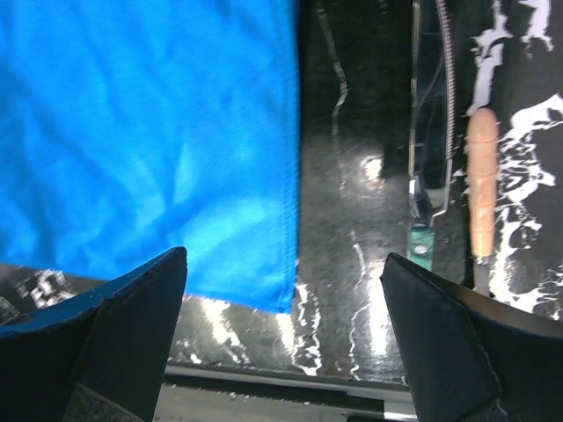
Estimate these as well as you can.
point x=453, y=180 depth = 0.169 m
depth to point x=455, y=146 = 0.159 m
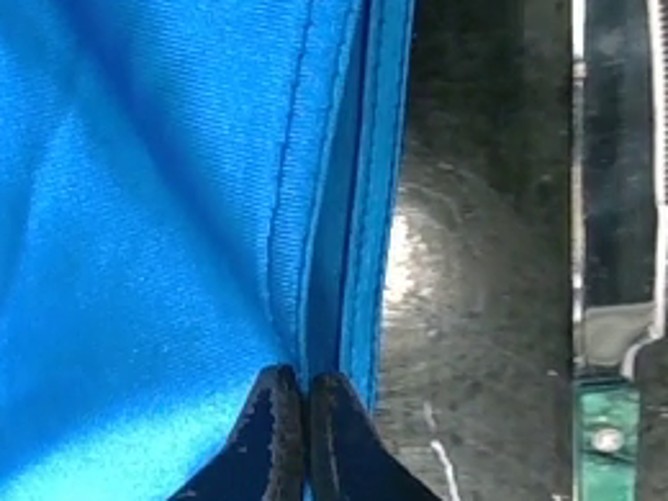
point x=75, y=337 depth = 0.196 m
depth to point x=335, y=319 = 0.173 m
